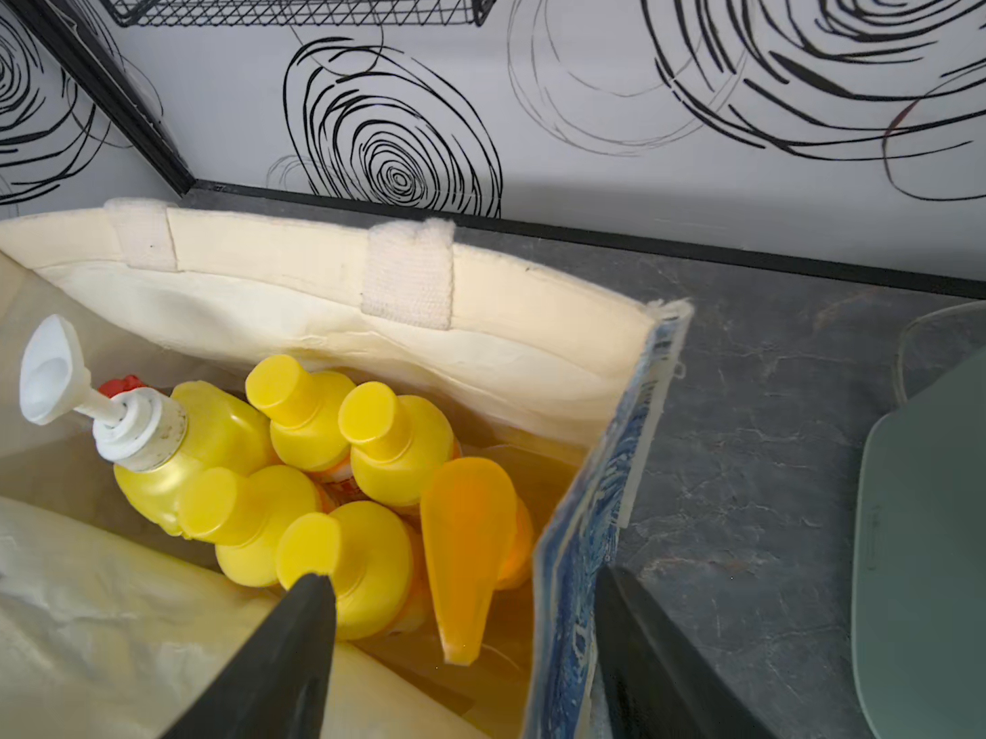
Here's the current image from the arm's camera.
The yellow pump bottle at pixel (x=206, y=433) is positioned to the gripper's left.
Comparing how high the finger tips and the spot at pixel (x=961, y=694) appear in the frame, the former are higher.
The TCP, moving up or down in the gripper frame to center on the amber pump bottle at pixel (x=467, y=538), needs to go 2.9 centimetres down.
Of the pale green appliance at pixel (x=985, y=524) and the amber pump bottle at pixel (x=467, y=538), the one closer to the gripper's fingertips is the amber pump bottle.
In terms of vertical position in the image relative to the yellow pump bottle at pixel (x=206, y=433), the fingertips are further down.
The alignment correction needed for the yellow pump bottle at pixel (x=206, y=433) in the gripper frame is 13.4 centimetres to the left and 6.1 centimetres down.
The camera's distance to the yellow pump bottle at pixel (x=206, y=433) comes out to 23.5 centimetres.
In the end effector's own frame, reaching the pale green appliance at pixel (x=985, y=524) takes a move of 25.2 centimetres to the right, 8.8 centimetres down and 9.7 centimetres forward.
